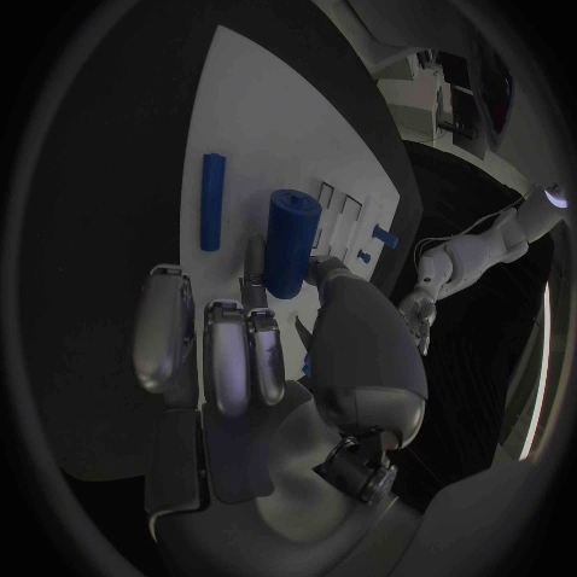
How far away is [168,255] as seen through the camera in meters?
0.097

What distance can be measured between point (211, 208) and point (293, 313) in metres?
0.136

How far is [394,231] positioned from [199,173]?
0.420 metres

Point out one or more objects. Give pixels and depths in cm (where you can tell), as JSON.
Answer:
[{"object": "slim blue rod", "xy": [210, 200], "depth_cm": 8.6}, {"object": "stout blue cylinder", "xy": [290, 239]}]

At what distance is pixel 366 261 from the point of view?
9.44 inches

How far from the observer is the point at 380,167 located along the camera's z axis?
20.2 centimetres

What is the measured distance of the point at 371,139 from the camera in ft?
0.541

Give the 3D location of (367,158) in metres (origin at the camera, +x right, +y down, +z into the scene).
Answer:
(0.105, -0.137, 0.175)

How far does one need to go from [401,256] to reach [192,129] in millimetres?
648

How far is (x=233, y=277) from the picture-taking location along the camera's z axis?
136 millimetres

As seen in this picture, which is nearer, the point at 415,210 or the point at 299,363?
the point at 299,363

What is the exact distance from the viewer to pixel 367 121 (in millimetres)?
148

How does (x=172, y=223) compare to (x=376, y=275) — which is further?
(x=376, y=275)

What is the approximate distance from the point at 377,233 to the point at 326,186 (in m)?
0.155

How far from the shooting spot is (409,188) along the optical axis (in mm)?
323

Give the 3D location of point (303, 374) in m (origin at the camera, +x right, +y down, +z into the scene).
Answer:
(0.034, 0.155, 0.345)

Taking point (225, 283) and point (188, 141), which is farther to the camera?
point (225, 283)

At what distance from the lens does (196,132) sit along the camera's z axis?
2.85 inches
